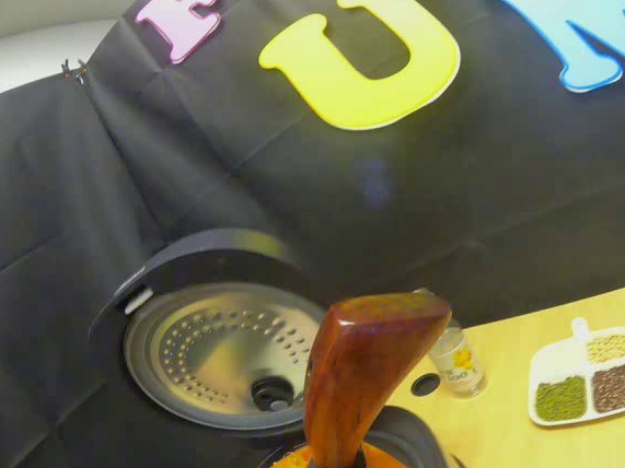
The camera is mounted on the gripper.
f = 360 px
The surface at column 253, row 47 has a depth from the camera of 56.7 cm.
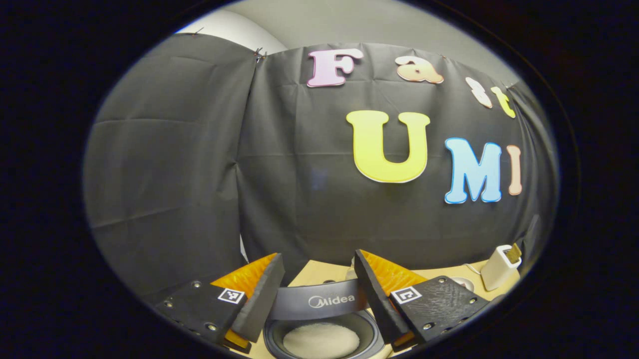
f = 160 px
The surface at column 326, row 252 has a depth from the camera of 68.1 cm.
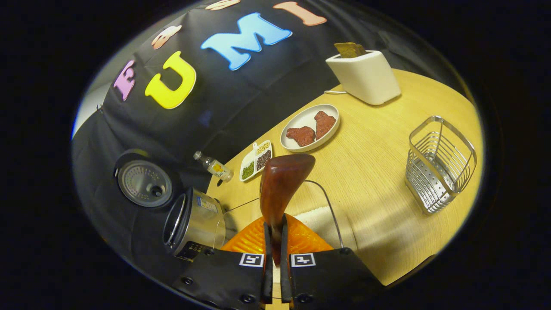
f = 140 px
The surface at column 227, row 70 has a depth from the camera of 47.3 cm.
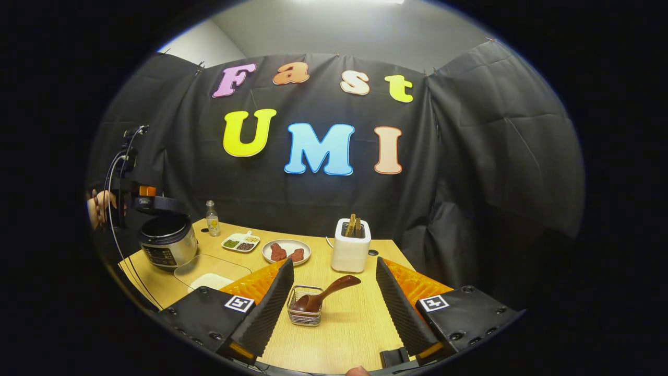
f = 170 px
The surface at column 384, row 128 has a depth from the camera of 85.0 cm.
